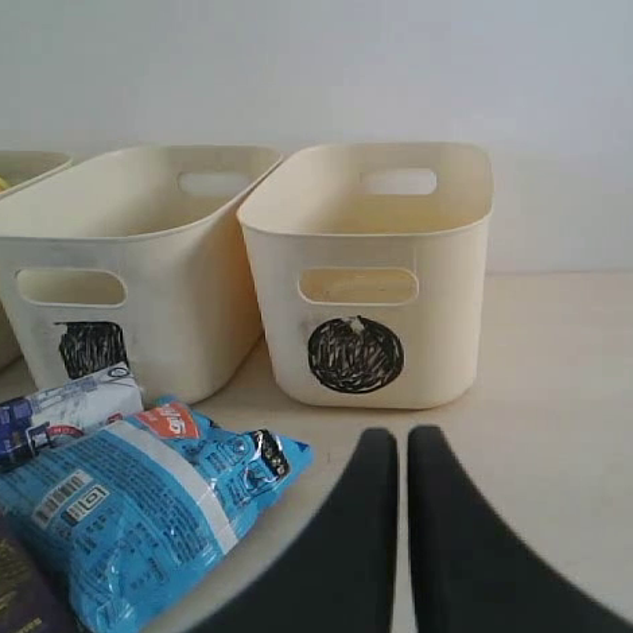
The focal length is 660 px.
To slide the dark purple carton located at x=20, y=613 toward the centre of the photo, which side of it should you push on, left or right? left
Is a small rightward camera yaw a good way to centre the dark purple carton located at x=20, y=613? no
